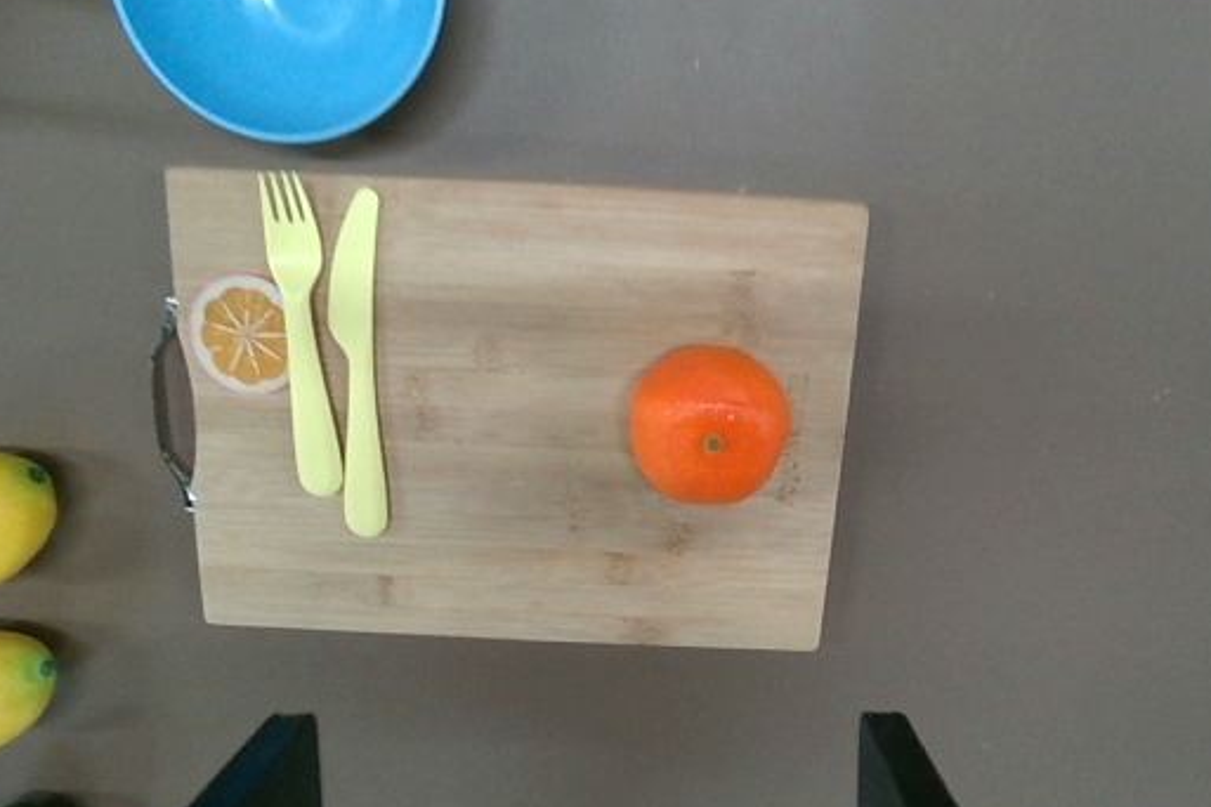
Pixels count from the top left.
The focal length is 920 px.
Based on the image, is the orange at pixel (714, 418) less than 1 inch across? Write 1 for yes and 0 for no.
Answer: 0
In the picture, is the orange at pixel (714, 418) further left or further right than the wooden cutting board at pixel (529, 300)?
Answer: Right
